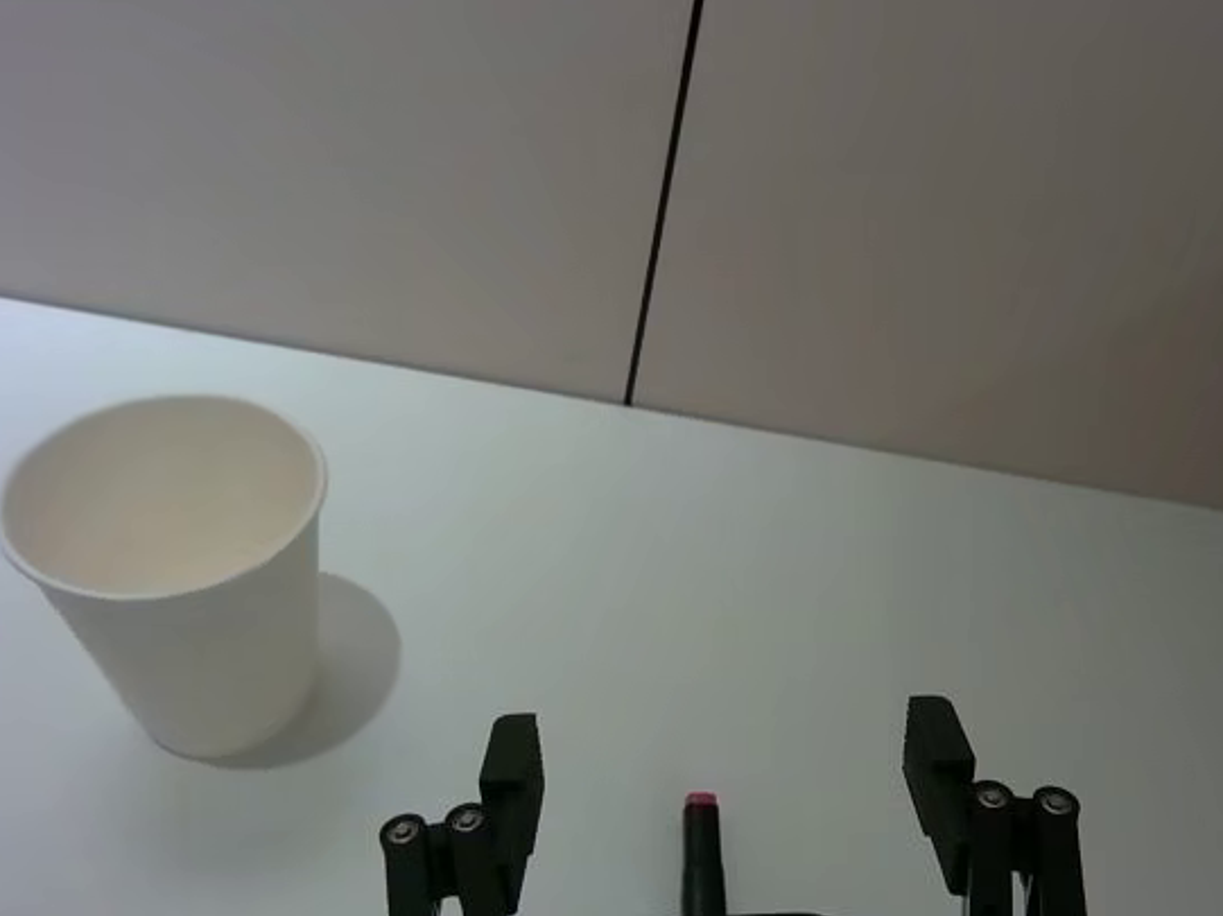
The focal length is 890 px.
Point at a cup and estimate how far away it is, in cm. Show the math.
Pixel: (161, 516)
Edge pixels: (93, 415), (311, 687)
Span in the image = √((311 − 93)² + (687 − 415)²) = 349 px
Physical span ≈ 12.4 cm
Depth = focal length × physical span / span in the image = 890 × 12.4 / 349 = 31.6 cm
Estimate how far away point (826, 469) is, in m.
0.516
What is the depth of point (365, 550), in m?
0.411
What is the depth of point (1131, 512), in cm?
54.2
